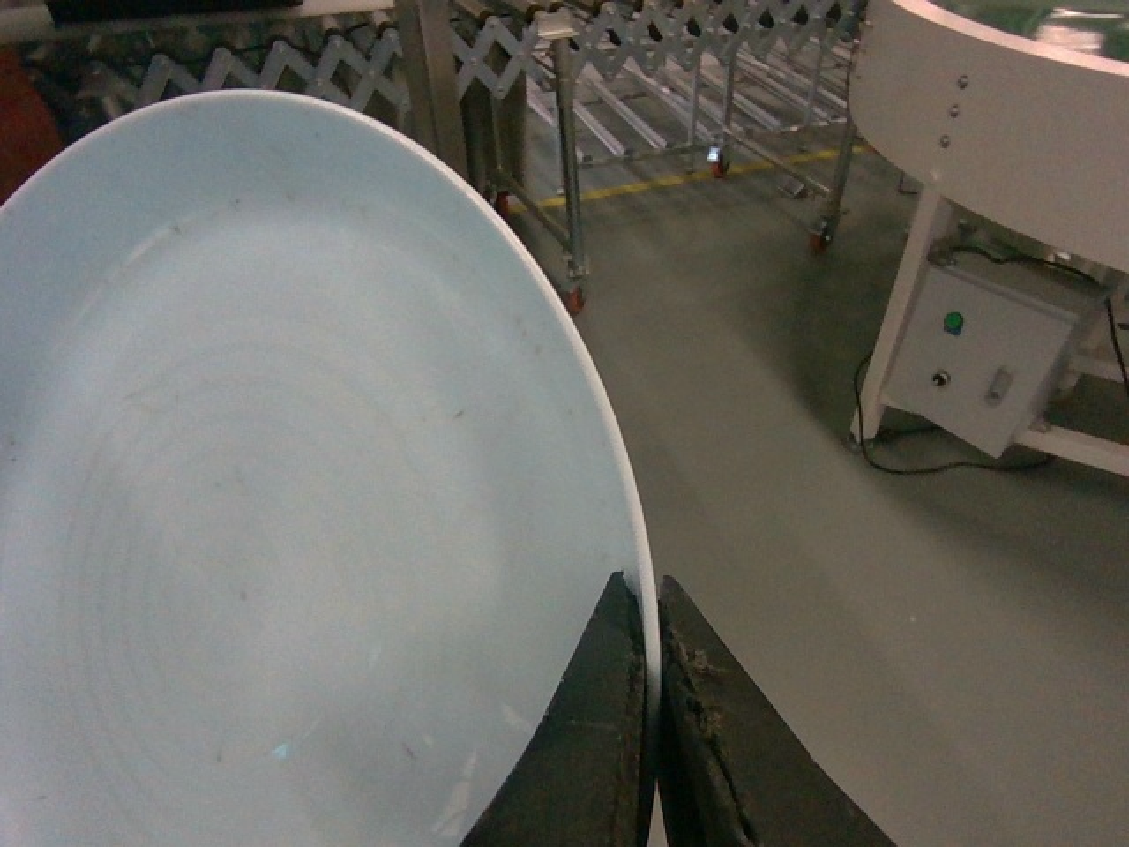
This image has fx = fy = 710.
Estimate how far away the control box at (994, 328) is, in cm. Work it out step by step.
True span: about 32.9 cm
Endpoints: (945, 427), (1027, 263)
Apparent span = sqrt((1027 - 945)^2 + (427 - 263)^2) = 183 px
Depth = focal length * true span / apparent span = 710 * 32.9 / 183 = 127.6 cm
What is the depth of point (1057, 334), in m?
1.15
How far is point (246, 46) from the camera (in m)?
1.43
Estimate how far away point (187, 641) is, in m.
0.14
